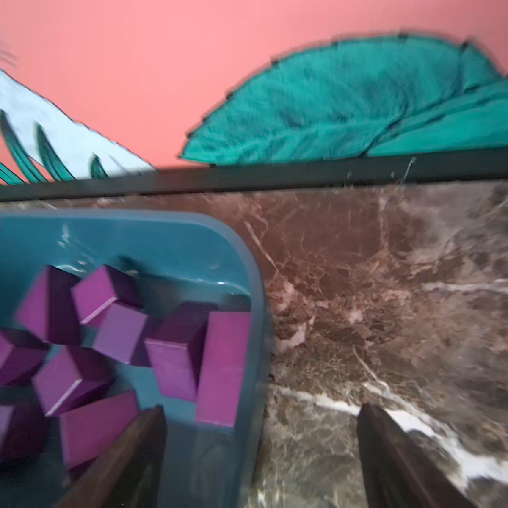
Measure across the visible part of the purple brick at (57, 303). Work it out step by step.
Actual size ≈ 5.3 cm
Opposite edges: (42, 340), (71, 273)
Size in the image = sqrt((71 - 42)^2 + (340 - 273)^2) = 73 px
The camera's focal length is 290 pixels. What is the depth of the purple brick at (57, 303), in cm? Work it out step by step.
Depth = focal length * actual size / size in the image = 290 * 5.3 / 73 = 21.1 cm
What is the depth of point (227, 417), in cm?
15.7
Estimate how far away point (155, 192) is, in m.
0.28
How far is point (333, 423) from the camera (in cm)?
15.5
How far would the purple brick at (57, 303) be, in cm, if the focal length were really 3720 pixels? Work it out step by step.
Depth = focal length * actual size / size in the image = 3720 * 5.3 / 73 = 270.1 cm
